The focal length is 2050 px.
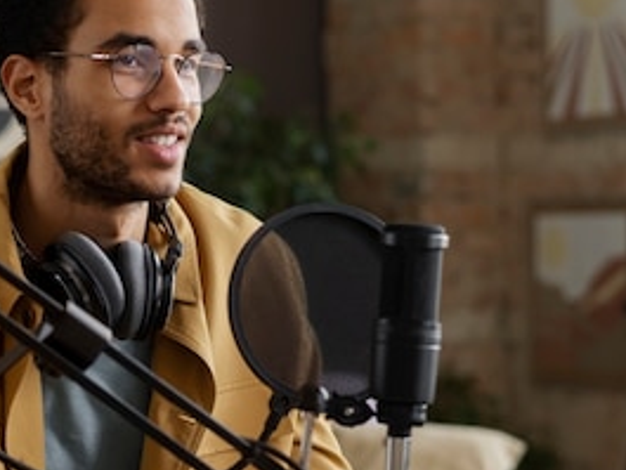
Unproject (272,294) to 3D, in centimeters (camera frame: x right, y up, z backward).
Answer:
(-3, -4, -137)

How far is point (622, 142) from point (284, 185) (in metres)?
0.98

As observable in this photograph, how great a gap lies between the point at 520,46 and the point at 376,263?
4.94m

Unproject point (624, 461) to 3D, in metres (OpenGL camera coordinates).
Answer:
(0.87, -0.64, -5.79)

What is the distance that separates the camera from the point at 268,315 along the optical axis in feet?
4.50

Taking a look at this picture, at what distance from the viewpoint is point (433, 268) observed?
1.31 meters

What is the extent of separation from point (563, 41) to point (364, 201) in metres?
0.86

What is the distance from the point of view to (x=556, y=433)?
6.03 meters

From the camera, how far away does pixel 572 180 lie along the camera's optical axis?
5954 millimetres

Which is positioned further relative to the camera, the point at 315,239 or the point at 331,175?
the point at 331,175

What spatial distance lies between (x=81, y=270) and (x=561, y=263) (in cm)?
426

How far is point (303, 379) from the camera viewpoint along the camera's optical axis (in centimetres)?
136

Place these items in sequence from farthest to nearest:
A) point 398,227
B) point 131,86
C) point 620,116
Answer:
point 620,116 → point 131,86 → point 398,227

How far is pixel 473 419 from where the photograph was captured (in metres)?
5.90

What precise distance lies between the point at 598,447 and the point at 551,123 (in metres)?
0.94

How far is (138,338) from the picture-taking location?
1998mm

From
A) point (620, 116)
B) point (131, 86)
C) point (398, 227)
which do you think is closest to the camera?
point (398, 227)

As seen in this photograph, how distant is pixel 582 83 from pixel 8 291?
414cm

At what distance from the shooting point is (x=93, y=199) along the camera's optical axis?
200 centimetres

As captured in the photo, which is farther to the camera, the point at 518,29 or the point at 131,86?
the point at 518,29

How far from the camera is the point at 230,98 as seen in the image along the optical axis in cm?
608

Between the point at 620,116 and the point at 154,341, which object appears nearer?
the point at 154,341

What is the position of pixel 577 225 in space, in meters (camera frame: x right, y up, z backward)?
(0.75, 0.03, -5.90)
